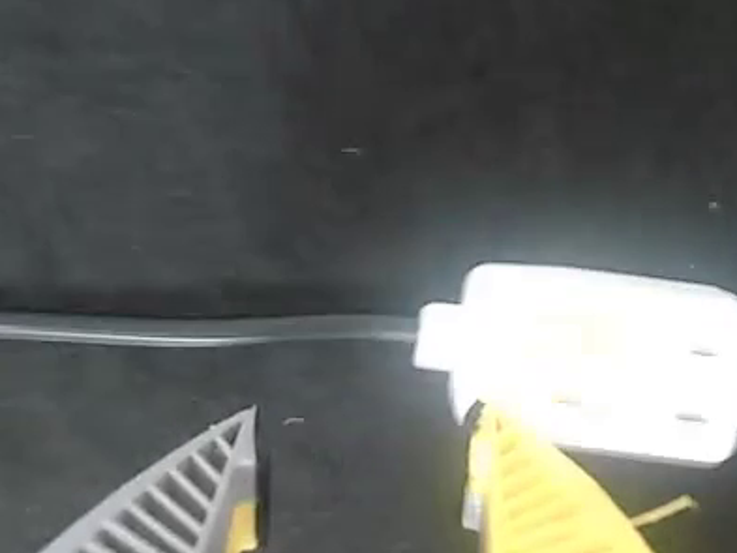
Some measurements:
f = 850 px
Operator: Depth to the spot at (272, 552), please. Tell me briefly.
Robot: That's 0.182 metres.
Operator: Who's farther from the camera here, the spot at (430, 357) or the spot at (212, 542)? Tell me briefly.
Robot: That would be the spot at (430, 357).
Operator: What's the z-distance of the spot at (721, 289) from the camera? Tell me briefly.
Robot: Its depth is about 0.174 metres.
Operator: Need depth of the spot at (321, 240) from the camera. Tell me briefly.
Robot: I'd say 0.171 metres.
